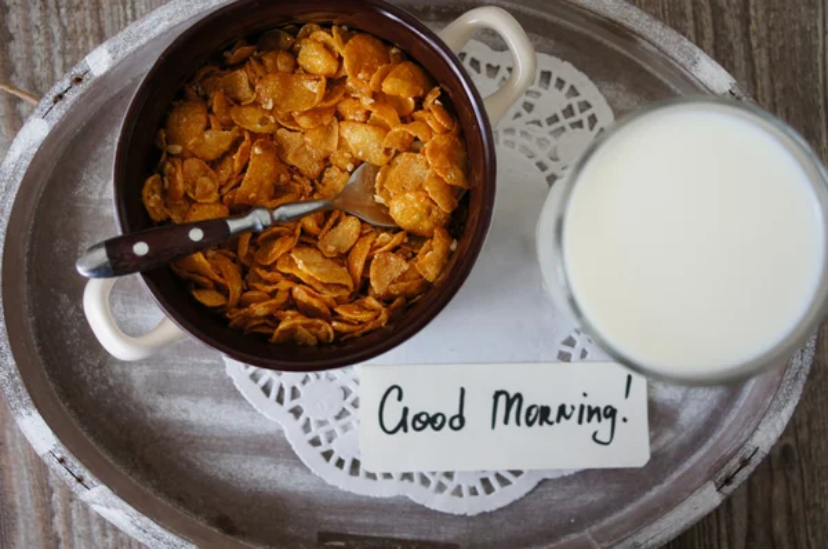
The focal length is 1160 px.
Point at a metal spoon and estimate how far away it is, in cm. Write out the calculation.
Pixel: (224, 229)
Edges: (75, 265), (373, 193)
Apparent size = sqrt((373 - 75)^2 + (265 - 193)^2) = 307 px
True size ≈ 10.2 cm
Distance from the camera = focal length * true size / apparent size = 1160 * 10.2 / 307 = 38.5 cm
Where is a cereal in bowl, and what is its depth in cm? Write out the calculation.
Pixel: (311, 156)
Edges: (289, 26), (333, 341)
Apparent size = sqrt((333 - 289)^2 + (341 - 26)^2) = 318 px
True size ≈ 11.5 cm
Distance from the camera = focal length * true size / apparent size = 1160 * 11.5 / 318 = 41.9 cm
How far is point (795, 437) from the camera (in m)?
0.495
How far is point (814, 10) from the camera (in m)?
0.492
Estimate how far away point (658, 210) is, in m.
0.393
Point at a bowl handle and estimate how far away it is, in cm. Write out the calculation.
Pixel: (514, 46)
Edges: (475, 8), (519, 97)
Apparent size = sqrt((519 - 475)^2 + (97 - 8)^2) = 99 px
True size ≈ 3.5 cm
Distance from the camera = focal length * true size / apparent size = 1160 * 3.5 / 99 = 41.0 cm
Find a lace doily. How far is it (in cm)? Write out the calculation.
Pixel: (474, 305)
Edges: (353, 491), (589, 82)
Apparent size = sqrt((589 - 353)^2 + (491 - 82)^2) = 472 px
True size ≈ 18.5 cm
Distance from the camera = focal length * true size / apparent size = 1160 * 18.5 / 472 = 45.5 cm
